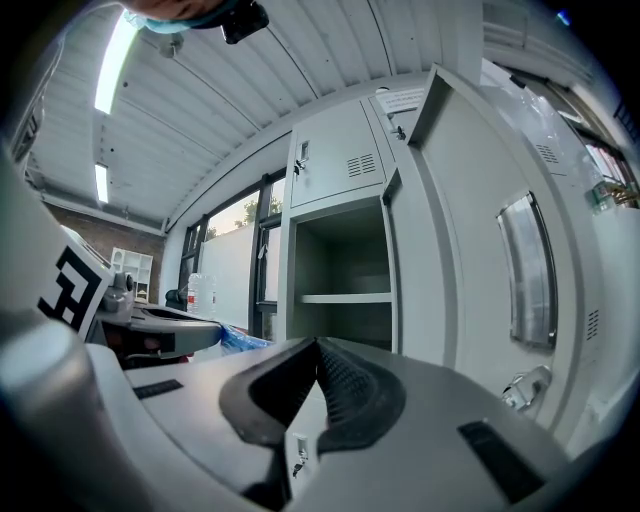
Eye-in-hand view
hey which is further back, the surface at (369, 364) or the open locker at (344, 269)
open locker at (344, 269)

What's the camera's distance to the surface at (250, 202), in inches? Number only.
71.9

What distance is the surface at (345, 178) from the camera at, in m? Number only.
0.350

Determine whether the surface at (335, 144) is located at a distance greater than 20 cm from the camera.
yes

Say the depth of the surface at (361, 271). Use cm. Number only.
69.3

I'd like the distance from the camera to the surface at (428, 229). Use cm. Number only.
14.8

